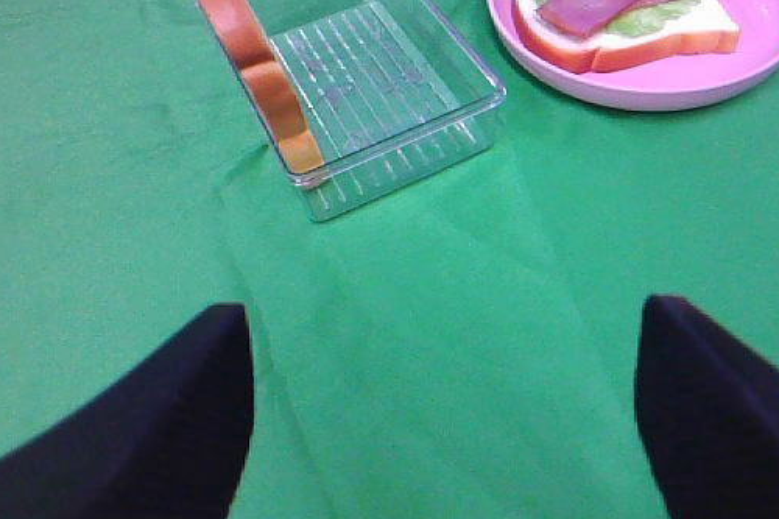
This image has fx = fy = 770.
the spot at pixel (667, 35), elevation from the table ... 2.3 cm
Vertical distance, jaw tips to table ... 24.5 cm
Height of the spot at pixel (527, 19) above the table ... 2.6 cm
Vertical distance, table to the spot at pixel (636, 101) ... 1.8 cm
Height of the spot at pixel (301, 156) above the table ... 3.5 cm
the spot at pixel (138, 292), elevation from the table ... 0.0 cm
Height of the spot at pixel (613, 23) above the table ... 3.0 cm
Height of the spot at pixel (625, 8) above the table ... 3.7 cm
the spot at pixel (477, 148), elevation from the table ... 0.0 cm
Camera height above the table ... 35.7 cm
